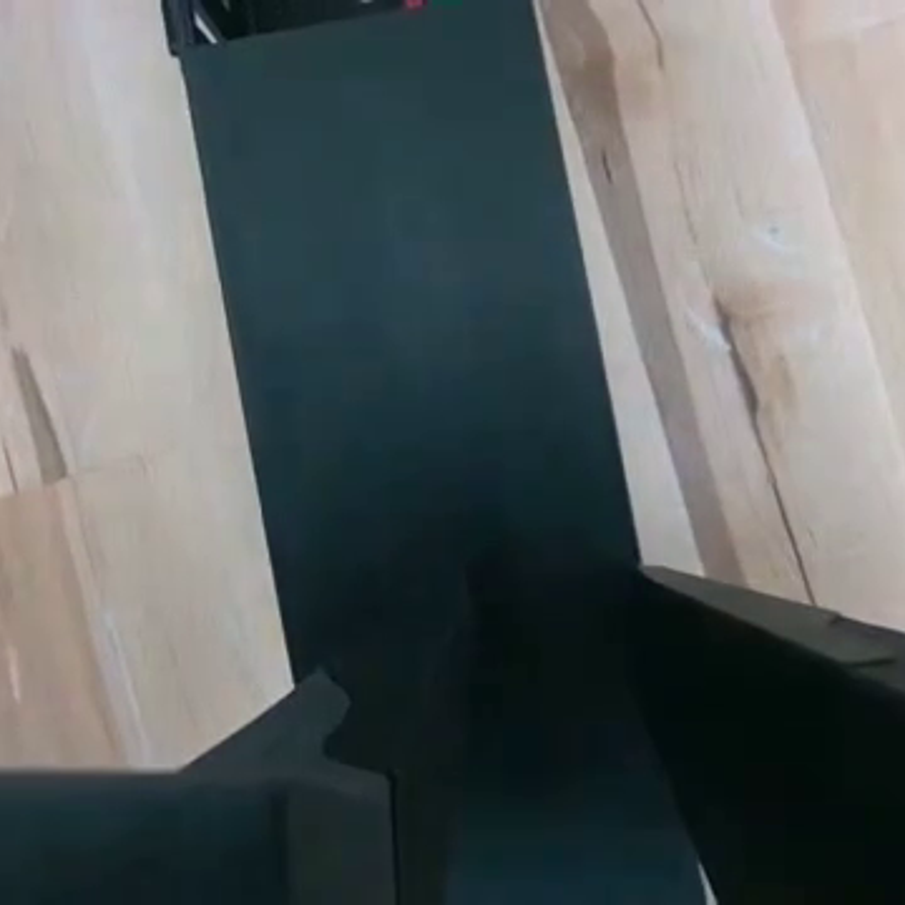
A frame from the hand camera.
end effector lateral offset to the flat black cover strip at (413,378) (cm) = left by 1.7
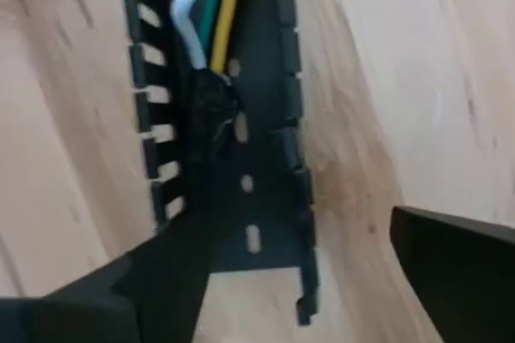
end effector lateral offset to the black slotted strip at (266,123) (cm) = left by 1.1
